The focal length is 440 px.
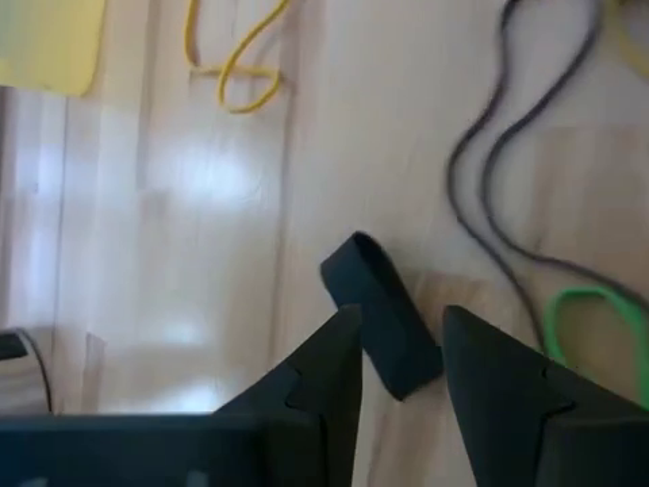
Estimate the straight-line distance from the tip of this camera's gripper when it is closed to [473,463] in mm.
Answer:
35

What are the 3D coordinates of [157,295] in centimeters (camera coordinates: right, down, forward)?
(-9.0, 2.8, 24.6)

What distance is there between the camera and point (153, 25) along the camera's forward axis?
0.252m

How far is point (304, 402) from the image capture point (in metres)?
0.061

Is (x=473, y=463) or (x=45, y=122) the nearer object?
(x=473, y=463)

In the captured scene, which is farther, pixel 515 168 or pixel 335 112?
pixel 335 112

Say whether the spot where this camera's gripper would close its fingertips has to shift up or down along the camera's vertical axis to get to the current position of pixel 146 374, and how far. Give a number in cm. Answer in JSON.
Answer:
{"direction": "down", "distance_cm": 5.3}

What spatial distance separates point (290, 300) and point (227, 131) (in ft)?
0.285

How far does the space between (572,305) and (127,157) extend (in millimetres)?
246

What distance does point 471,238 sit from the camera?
0.453 ft

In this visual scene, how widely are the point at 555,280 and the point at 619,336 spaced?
0.022 metres

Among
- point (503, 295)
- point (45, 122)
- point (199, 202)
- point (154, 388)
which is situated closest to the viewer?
point (503, 295)

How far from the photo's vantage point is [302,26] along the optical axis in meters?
0.184

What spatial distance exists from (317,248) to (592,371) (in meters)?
0.105

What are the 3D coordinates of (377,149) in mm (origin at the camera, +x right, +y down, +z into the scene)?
(20, -35, 160)

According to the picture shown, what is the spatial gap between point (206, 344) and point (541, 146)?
0.570 feet

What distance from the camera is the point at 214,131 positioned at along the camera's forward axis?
219 millimetres

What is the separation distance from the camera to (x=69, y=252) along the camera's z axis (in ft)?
1.021

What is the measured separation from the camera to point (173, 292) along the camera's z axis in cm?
23.8

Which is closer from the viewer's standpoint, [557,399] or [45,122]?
[557,399]

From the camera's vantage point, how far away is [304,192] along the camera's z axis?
18.2cm

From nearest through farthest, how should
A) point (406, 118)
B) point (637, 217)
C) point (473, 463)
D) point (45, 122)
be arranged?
point (473, 463) → point (637, 217) → point (406, 118) → point (45, 122)

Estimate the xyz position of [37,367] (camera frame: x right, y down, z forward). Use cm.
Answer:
(-20.8, 9.0, 33.4)

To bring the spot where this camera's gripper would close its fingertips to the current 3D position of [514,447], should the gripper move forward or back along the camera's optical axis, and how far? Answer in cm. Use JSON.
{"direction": "back", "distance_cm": 4.4}

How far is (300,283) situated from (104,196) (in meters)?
0.167

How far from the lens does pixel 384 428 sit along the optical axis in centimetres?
15.7

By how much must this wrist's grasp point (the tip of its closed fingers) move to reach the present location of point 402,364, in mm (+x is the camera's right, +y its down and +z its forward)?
(5, 18, 29)
